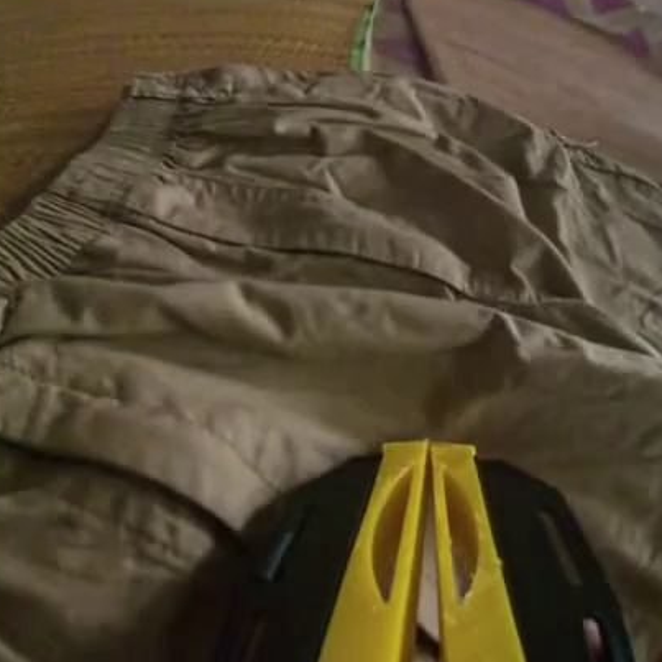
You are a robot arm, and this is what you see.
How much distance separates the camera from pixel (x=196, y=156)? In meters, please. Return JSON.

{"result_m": 0.275}

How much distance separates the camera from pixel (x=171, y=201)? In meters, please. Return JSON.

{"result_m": 0.243}

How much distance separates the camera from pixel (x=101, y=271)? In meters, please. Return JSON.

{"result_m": 0.197}

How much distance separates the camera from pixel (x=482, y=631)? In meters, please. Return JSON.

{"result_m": 0.061}

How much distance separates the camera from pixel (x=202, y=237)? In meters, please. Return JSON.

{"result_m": 0.232}

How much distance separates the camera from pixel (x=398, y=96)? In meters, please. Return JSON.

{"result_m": 0.340}

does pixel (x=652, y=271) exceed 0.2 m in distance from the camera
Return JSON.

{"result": true}

